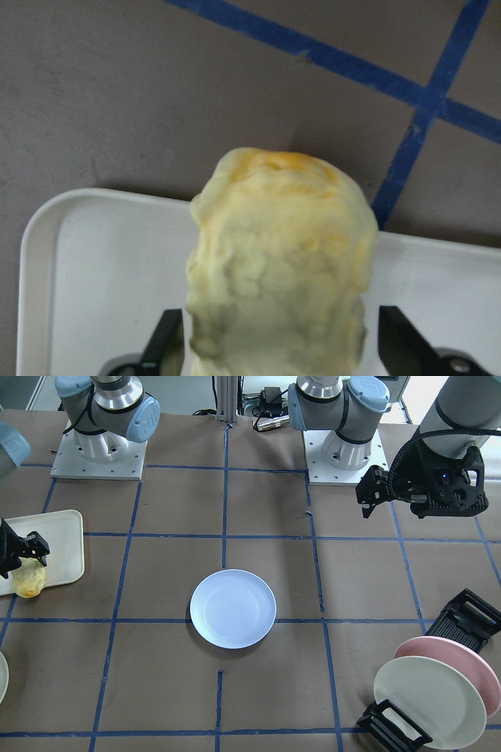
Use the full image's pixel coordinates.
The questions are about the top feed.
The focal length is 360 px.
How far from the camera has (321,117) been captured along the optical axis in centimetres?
16.5

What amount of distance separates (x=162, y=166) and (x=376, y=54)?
108 millimetres

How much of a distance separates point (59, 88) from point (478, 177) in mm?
196

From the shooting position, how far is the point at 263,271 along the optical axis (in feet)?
0.409

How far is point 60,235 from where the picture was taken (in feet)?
0.565

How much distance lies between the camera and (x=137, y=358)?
7.09 inches

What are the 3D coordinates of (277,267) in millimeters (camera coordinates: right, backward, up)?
(8, -124, -27)

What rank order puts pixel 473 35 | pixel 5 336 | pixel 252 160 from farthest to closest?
pixel 5 336 > pixel 473 35 > pixel 252 160

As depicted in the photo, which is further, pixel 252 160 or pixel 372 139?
pixel 372 139

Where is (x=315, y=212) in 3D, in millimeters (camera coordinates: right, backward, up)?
(21, -120, -8)

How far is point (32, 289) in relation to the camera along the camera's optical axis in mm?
175

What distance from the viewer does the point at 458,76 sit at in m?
0.161

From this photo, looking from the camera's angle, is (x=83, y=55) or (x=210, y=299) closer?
(x=210, y=299)

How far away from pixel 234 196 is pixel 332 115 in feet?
0.226

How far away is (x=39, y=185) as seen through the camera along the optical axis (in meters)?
0.172

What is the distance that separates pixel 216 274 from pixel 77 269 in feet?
0.281

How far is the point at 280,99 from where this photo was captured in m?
0.164
